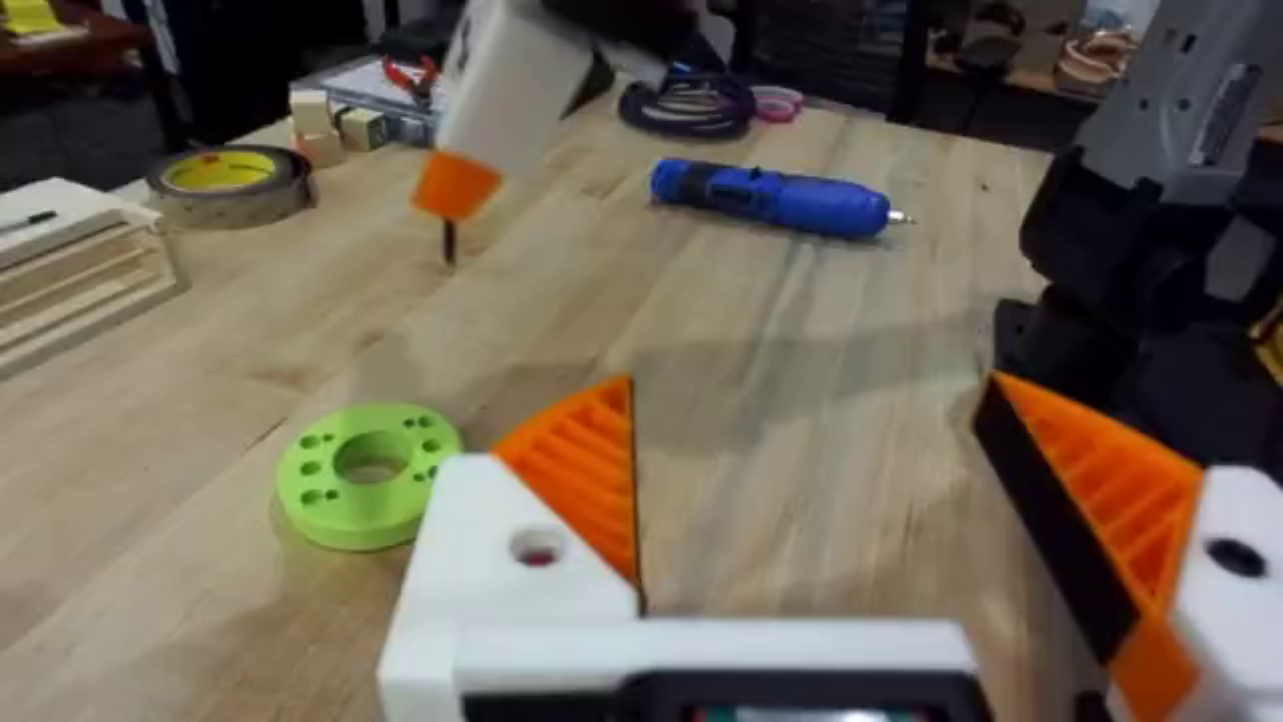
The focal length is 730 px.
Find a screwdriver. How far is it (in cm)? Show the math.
Position in the image: (826, 207)
Edge pixels: (653, 182), (913, 219)
Apparent size = √((913 − 653)² + (219 − 182)²) = 263 px
Real size ≈ 23.9 cm
Depth = focal length × real size ÷ apparent size = 730 × 23.9 ÷ 263 = 66.3 cm
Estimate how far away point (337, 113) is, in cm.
69.6
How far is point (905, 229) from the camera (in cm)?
65.4
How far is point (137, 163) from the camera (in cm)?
252.6
